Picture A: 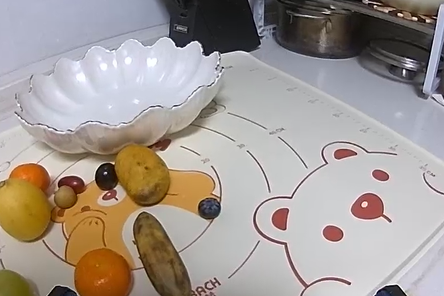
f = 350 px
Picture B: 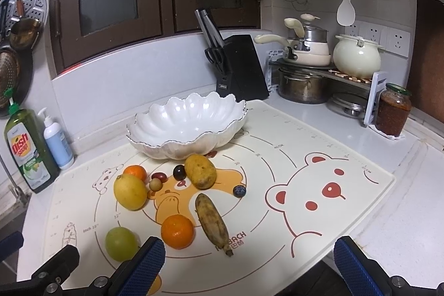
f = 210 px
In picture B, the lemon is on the left.
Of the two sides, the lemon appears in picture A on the left.
